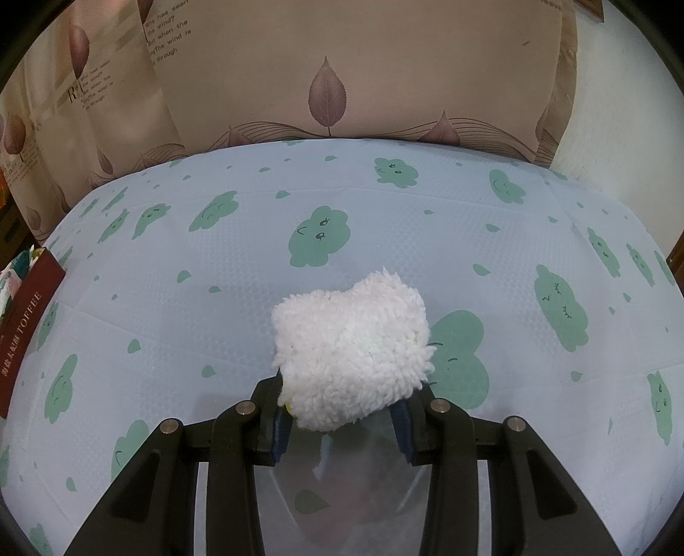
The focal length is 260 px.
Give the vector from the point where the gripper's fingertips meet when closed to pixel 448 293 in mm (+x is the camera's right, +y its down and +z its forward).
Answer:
(63, -35, 18)

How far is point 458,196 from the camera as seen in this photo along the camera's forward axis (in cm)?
21.4

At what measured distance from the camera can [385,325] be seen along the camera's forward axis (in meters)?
0.085

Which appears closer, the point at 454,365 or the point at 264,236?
the point at 454,365

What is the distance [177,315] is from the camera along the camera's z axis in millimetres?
149

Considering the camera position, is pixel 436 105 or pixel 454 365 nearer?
pixel 454 365

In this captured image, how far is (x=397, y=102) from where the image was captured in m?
0.246

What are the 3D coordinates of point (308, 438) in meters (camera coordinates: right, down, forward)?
(-0.014, 0.065, 0.102)

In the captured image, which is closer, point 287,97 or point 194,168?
point 287,97

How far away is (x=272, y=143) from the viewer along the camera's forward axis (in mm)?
317

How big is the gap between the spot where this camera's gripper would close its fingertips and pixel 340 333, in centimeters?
5.1

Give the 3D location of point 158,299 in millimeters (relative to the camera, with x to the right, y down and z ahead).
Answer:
(-133, 7, 159)

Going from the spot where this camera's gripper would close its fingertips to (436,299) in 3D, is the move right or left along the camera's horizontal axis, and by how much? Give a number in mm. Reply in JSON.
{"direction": "right", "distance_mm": 54}

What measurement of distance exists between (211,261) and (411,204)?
0.543 ft

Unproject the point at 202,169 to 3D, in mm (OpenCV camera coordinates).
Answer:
(-193, -168, 303)

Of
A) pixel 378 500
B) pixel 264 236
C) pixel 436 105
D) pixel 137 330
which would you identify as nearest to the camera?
pixel 378 500

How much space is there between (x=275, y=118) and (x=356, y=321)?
0.333 metres

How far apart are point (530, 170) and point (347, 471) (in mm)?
373

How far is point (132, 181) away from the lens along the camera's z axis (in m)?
0.344

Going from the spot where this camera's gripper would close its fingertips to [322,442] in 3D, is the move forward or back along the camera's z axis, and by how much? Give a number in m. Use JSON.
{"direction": "back", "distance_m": 0.029}

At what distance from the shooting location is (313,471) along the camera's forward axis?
0.092 meters

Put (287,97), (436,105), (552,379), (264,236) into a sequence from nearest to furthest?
1. (552,379)
2. (264,236)
3. (436,105)
4. (287,97)

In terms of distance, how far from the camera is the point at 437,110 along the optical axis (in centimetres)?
24.0

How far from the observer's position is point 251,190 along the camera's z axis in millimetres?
243

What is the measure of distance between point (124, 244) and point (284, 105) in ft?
0.854

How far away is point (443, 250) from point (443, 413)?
0.124 metres

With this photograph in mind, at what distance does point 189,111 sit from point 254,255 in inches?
12.19
